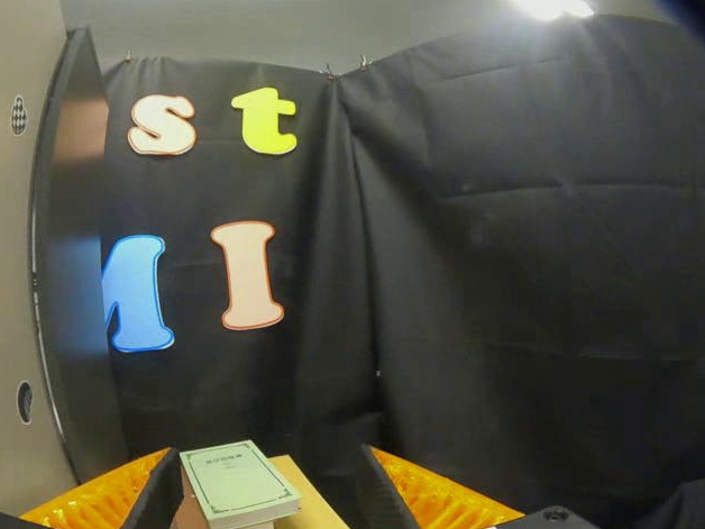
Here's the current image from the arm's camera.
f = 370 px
**Not the pixel distance, the real one: how far is the point at (x=531, y=339) from the point at (x=555, y=331)? Tell me briefly.**
approx 53 millimetres

**Not the pixel distance, the real one: how far is the point at (x=149, y=74) from the point at (x=456, y=152)? Tell me briefly.**
approx 820 millimetres

**Not the pixel distance, the real one: how far is the point at (x=153, y=203) from the point at (x=14, y=212)? Tell me briefly.**
approx 538 millimetres

